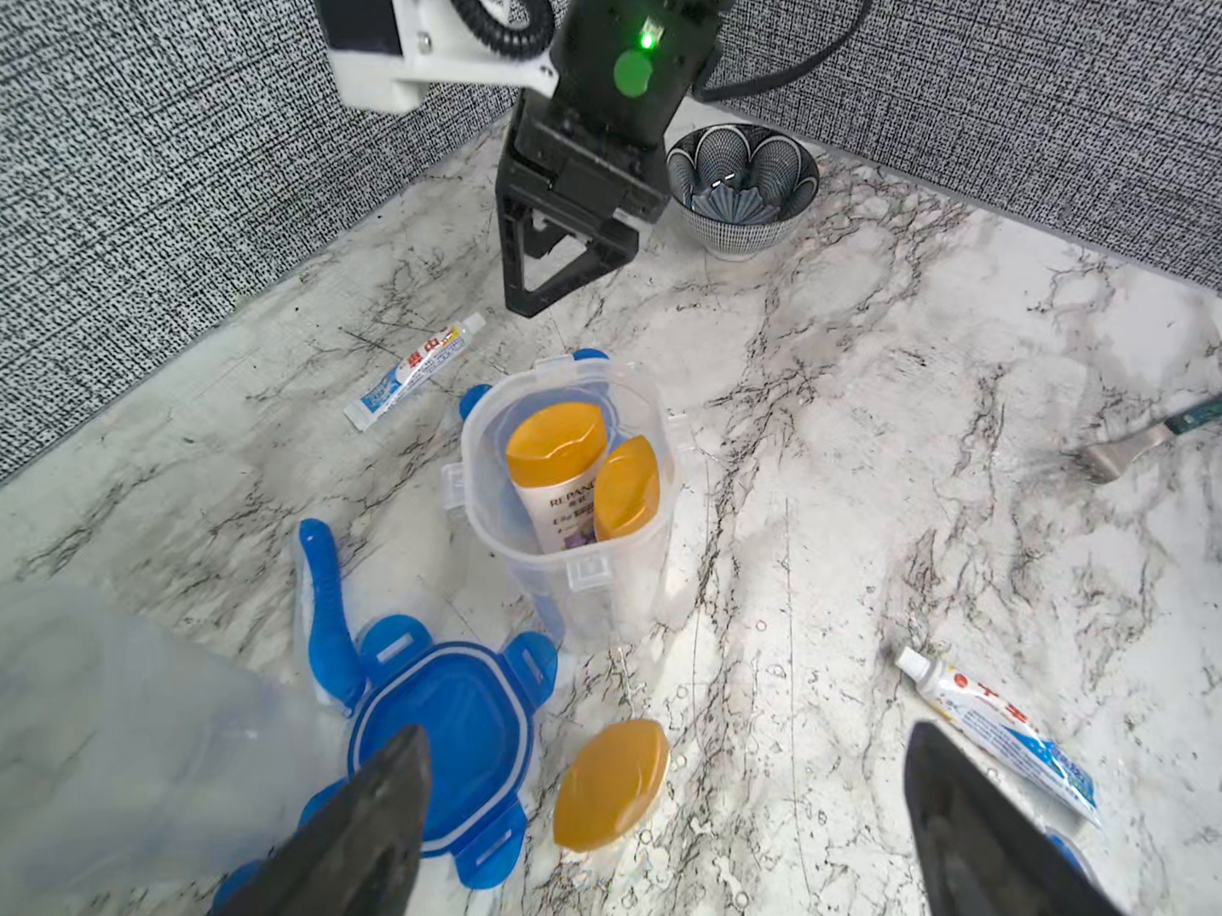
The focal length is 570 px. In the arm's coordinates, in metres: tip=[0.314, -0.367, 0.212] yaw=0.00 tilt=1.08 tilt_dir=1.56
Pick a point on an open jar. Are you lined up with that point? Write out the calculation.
Open jar: pixel (569, 481)
Going straight down, the gripper lands at: (648, 792)
Error right in the picture ~ -0.031 m
Error up in the picture ~ 0.101 m
Picture right, in the arm's axes = (cos(yaw), sin(yaw)) = (cos(0.00), sin(0.00)) = (1.000, 0.000)
Picture up, in the arm's axes = (-sin(yaw), cos(yaw)) = (0.000, 1.000)
Move = error right * picture right + error up * picture up = -0.031 * (1.000, 0.000) + 0.101 * (0.000, 1.000) = (-0.031, 0.101) m
Target = tip + move = (0.314, -0.367) + (-0.031, 0.101) = (0.283, -0.266) m
Length of the move = sqrt((-0.031)**2 + 0.101**2) = 0.106 m
Lined up (within 0.02 m)? 0.106 >= 0.02, so no
